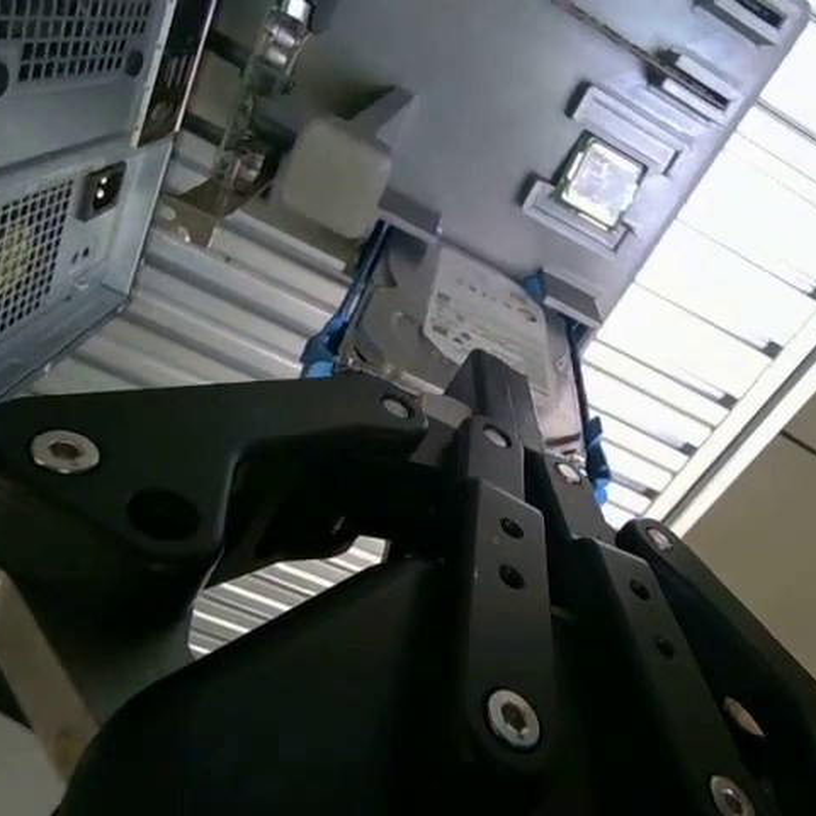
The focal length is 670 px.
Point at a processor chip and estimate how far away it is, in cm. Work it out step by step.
Location: (599, 187)
Endpoints: (569, 165), (631, 201)
Apparent size = √((631 - 569)² + (201 - 165)²) = 72 px
Physical size ≈ 3.5 cm
Depth = focal length × physical size / apparent size = 670 × 3.5 / 72 = 32.6 cm
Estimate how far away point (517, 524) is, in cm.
9.4
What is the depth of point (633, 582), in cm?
9.3
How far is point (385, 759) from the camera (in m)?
0.061
